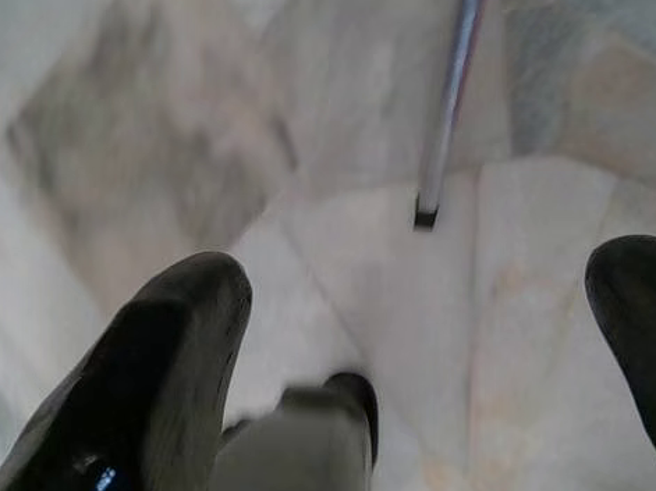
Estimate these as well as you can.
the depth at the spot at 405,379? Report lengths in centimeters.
63.1 cm
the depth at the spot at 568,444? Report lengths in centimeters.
61.2 cm
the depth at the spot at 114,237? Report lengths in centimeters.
66.9 cm
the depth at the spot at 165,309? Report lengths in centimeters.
7.3 cm
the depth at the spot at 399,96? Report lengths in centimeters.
64.4 cm
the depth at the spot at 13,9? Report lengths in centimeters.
72.8 cm
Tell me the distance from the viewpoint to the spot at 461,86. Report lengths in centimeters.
49.0 cm
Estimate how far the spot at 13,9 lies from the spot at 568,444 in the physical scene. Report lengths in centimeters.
86.1 cm
